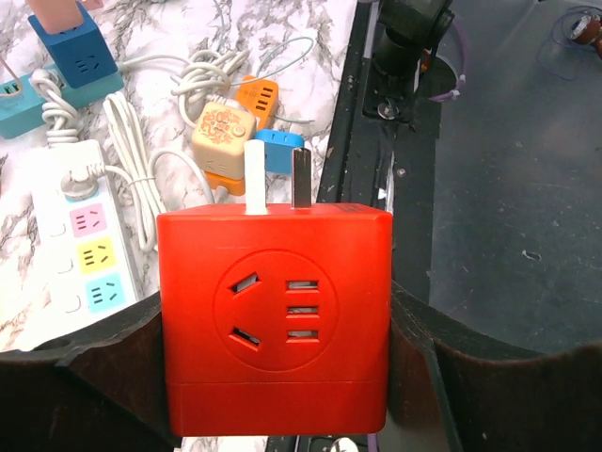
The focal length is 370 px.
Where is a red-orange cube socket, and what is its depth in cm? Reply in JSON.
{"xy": [277, 297], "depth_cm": 9.2}
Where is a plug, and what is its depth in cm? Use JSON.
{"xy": [258, 96], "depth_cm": 47.3}
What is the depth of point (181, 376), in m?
0.095
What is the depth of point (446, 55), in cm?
58.8
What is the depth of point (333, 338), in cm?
9.4
